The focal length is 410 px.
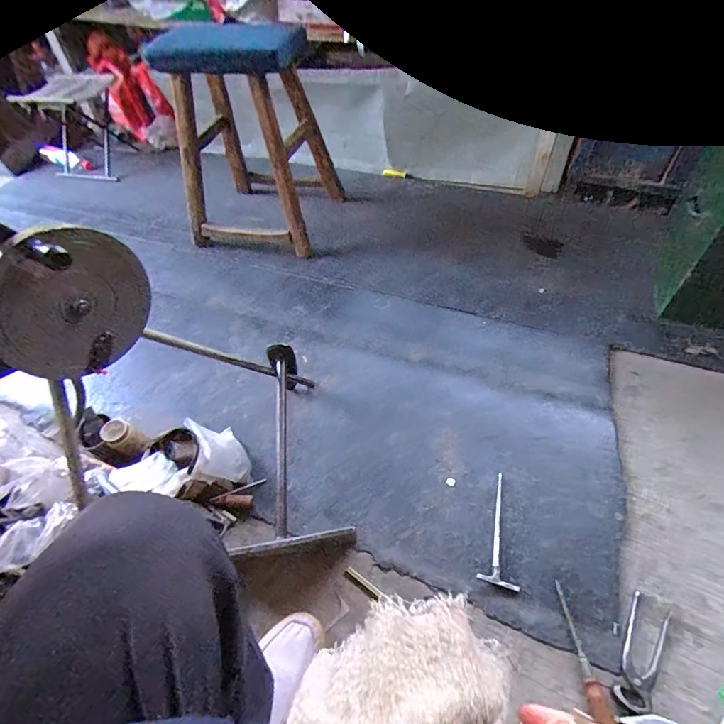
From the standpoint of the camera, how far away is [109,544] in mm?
285

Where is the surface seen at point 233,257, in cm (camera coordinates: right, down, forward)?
(-35.8, -29.3, 114.0)

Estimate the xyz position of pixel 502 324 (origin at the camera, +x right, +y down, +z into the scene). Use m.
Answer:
(0.331, -0.089, 0.960)

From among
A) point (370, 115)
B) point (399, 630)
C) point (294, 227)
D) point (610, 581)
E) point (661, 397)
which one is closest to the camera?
point (399, 630)

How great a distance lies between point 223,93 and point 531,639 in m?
1.294

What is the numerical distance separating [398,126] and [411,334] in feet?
2.153

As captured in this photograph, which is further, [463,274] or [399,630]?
[463,274]

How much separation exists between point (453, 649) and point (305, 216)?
1083mm

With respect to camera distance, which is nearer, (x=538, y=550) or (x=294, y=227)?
(x=538, y=550)

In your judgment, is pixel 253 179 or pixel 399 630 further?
pixel 253 179

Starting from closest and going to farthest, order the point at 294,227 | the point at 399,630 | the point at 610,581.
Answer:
the point at 399,630 < the point at 610,581 < the point at 294,227

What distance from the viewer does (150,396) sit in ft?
2.910

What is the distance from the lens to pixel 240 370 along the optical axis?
90.4 cm

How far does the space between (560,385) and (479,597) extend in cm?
45.0

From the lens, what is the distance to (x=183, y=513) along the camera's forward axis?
1.030 feet

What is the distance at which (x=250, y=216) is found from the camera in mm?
1309

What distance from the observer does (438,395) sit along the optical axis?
86.6cm

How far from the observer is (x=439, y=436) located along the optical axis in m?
0.796

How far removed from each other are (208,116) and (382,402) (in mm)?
830

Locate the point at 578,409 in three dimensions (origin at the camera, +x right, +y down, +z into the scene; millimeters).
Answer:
(434, 96, 816)

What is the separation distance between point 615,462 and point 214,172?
117.0cm

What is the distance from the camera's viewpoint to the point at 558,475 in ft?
2.406

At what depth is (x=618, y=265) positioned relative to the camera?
1.079m
